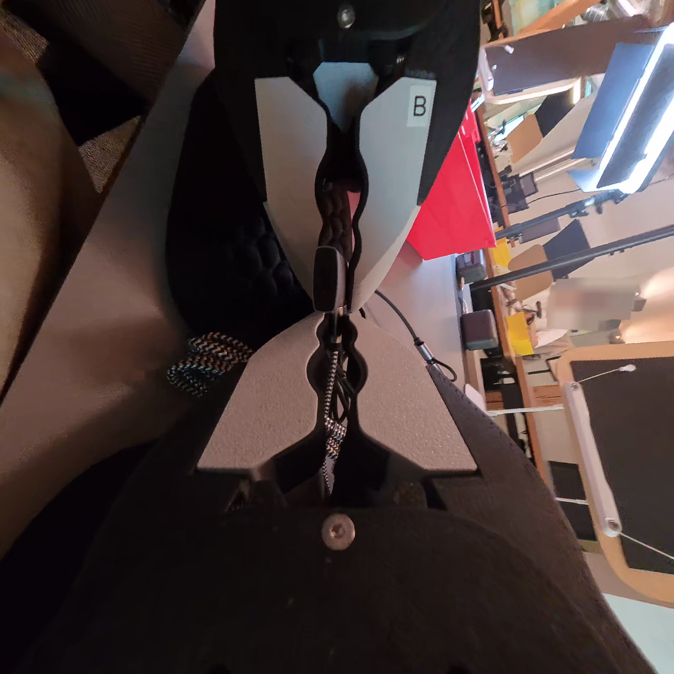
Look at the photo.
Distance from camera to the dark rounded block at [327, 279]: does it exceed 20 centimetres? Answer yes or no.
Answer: no
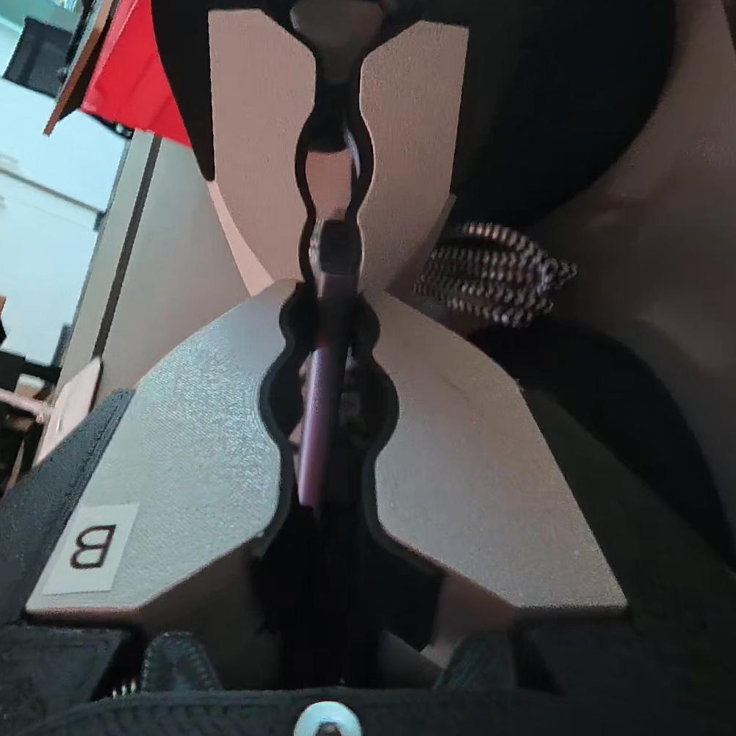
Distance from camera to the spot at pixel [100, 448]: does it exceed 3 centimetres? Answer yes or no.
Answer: yes
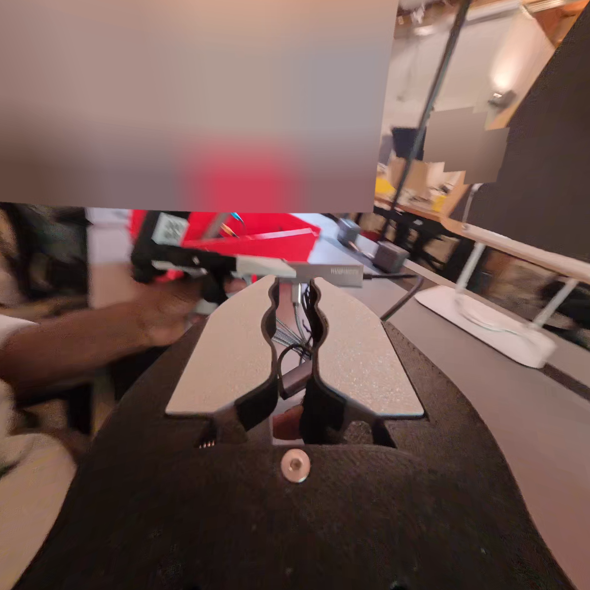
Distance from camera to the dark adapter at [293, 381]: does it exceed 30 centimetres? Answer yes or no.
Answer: no
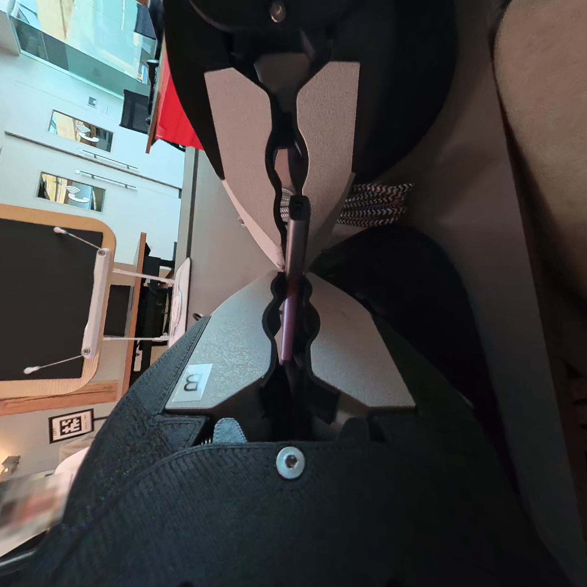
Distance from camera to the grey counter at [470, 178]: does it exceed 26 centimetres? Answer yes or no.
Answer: no
